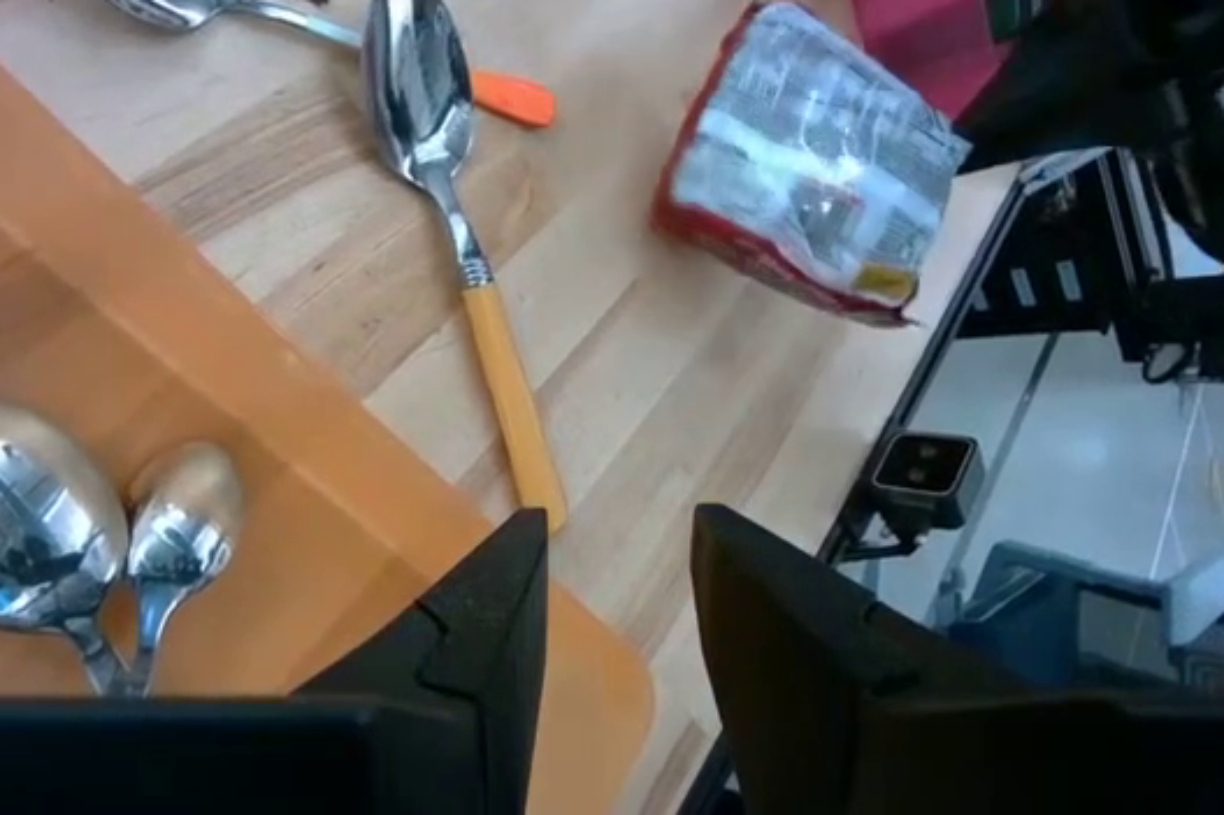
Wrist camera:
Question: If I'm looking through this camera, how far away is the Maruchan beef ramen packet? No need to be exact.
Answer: ~11 in.

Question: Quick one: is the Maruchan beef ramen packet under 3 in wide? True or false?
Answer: False.

